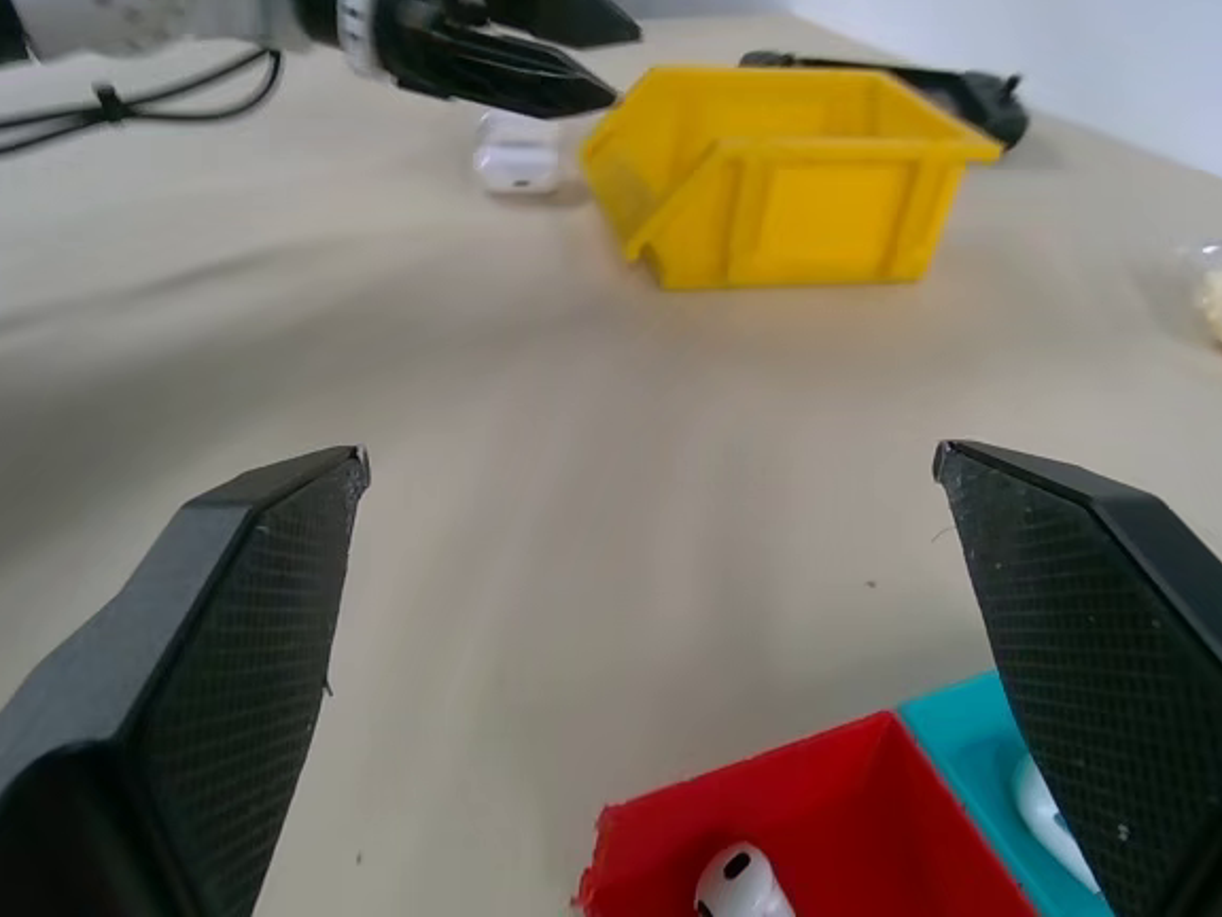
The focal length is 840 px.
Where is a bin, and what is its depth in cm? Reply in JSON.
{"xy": [732, 175], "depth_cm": 37.5}
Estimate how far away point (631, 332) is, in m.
0.38
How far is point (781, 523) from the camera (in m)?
0.29
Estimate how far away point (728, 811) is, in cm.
18.6
